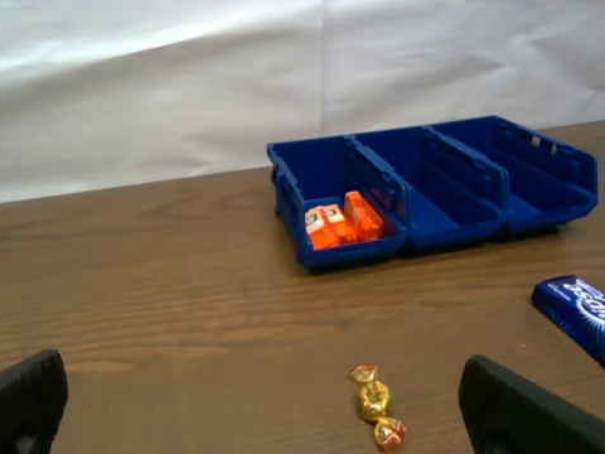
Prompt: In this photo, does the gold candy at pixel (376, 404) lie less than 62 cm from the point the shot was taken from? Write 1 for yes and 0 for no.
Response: 1

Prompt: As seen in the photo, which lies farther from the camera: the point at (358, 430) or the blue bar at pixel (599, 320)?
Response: The blue bar at pixel (599, 320)

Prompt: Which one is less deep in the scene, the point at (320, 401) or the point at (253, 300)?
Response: The point at (320, 401)

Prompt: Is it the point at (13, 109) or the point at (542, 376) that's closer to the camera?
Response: The point at (542, 376)

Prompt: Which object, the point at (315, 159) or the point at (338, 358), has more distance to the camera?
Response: The point at (315, 159)

